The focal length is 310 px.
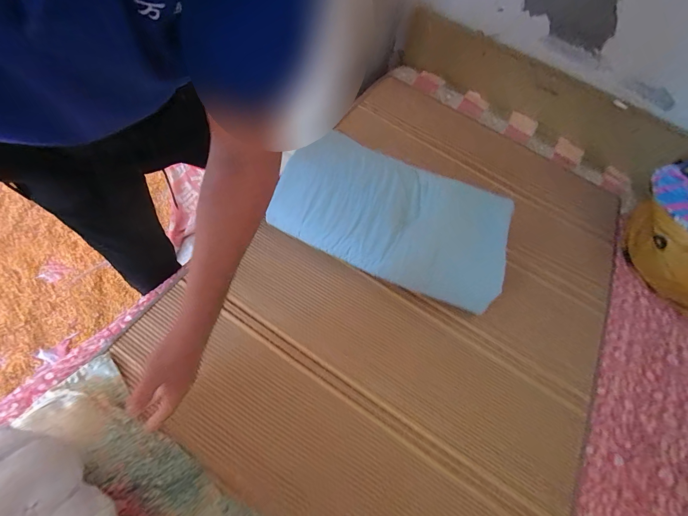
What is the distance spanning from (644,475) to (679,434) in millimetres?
125

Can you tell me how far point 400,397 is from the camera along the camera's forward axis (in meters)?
0.662

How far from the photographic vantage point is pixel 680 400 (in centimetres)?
67.7

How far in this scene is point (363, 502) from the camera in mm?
575

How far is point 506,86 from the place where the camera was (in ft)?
3.193

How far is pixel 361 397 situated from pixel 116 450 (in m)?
0.437

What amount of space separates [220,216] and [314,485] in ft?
1.744

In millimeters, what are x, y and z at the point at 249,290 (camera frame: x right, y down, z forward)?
(-220, 76, 715)

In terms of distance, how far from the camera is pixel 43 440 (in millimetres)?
434

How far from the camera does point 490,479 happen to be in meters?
0.599

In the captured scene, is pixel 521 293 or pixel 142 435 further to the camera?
pixel 521 293

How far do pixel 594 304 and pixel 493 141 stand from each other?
573mm

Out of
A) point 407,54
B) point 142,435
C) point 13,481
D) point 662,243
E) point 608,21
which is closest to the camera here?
point 13,481

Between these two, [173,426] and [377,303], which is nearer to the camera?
[173,426]

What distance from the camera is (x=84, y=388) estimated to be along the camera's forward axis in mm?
565

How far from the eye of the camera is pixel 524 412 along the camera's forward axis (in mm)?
659

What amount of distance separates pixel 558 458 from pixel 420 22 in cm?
150.2

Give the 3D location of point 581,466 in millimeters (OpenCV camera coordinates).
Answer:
(487, 426, 627)

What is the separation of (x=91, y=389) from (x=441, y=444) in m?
0.676

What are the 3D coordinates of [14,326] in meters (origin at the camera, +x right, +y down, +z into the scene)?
(-1.070, 0.224, 0.995)

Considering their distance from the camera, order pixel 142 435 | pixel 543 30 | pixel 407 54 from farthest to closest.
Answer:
pixel 407 54 > pixel 543 30 > pixel 142 435

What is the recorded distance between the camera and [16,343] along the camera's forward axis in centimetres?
97.3

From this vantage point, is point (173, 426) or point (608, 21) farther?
point (608, 21)
